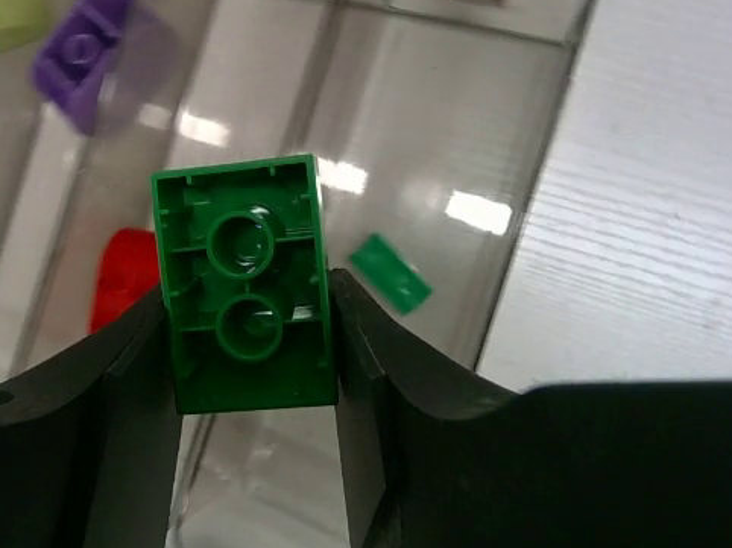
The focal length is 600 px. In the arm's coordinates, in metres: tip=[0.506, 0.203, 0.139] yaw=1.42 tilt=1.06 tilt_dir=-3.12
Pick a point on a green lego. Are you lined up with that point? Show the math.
Green lego: at (240, 234)
Spot straight below the gripper: (261, 282)
Error right in the image: about 0.006 m, ignoring height (the point only appears left of the landing spot because of the viewpoint)
Error up in the image: about 0.009 m
Image right, in the arm's axes = (cos(yaw), sin(yaw)) = (cos(1.42), sin(1.42)) = (0.150, 0.989)
Image up, in the arm's axes = (-sin(yaw), cos(yaw)) = (-0.989, 0.150)
Move = error right * image right + error up * image up = 0.006 * (0.150, 0.989) + 0.009 * (-0.989, 0.150) = (-0.008, 0.007) m
Goal = tip + move = (0.506, 0.203) + (-0.008, 0.007) = (0.498, 0.210) m
Length of the move = sqrt((-0.008)^2 + 0.007^2) = 0.011 m
Lined up (within 0.02 m)? 0.011 < 0.02, so yes
